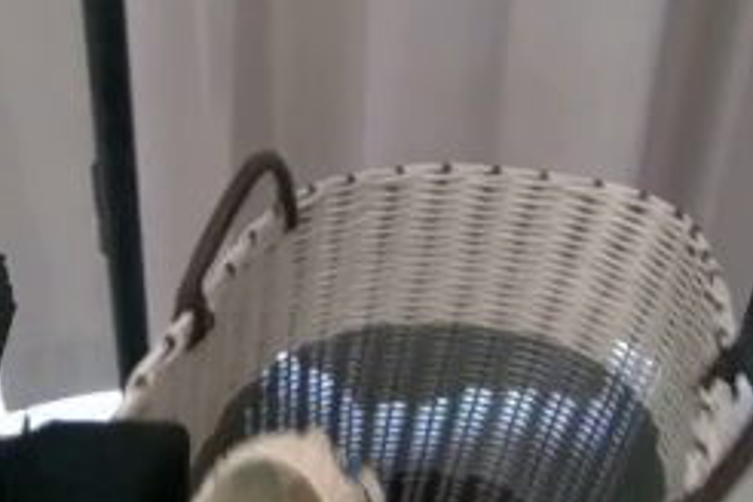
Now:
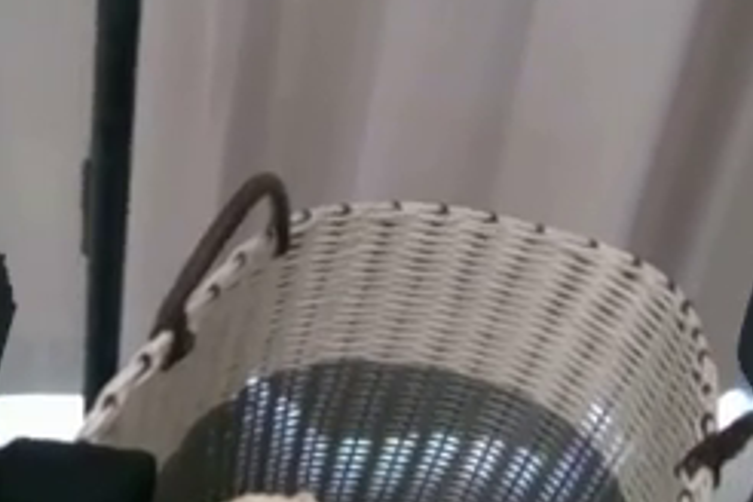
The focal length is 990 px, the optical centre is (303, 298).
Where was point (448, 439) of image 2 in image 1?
[481, 392]
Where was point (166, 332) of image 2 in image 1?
[187, 313]
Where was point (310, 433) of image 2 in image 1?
[345, 401]
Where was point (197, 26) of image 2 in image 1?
[189, 20]
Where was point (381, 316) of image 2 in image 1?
[398, 279]
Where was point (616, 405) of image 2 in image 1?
[640, 338]
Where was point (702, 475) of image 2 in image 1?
[718, 388]
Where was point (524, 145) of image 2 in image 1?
[525, 97]
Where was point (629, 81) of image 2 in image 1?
[621, 20]
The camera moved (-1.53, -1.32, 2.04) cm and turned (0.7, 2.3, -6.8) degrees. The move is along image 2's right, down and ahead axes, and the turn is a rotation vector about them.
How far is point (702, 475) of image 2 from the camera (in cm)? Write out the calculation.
Same point in image 1: (718, 388)
Lens distortion: small
With the camera's turn undone = (718, 388) rotated by (-0.7, -2.3, 6.8) degrees = (659, 444)
Parallax in x = 659 − 702 = -43 px
Pixels from centre = 659 − 303 = 356 px
Depth = (focal length × move right − pixels from centre × move ahead) ÷ parallax = (990 × (-1.53) − 356 × 2.04) ÷ (-43) = (-1514.7 − 726.24) ÷ (-43) = -2240.94 ÷ (-43) = 52.1 cm
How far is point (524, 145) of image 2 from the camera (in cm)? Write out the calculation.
Same point in image 1: (525, 97)
Lens distortion: small
With the camera's turn undone = (525, 97) rotated by (-0.7, -2.3, 6.8) degrees = (504, 136)
Parallax in x = 504 − 524 = -20 px
Pixels from centre = 504 − 303 = 201 px
Depth = (focal length × move right − pixels from centre × move ahead) ÷ parallax = (990 × (-1.53) − 201 × 2.04) ÷ (-20) = (-1514.7 − 410.04) ÷ (-20) = -1924.74 ÷ (-20) = 96.2 cm
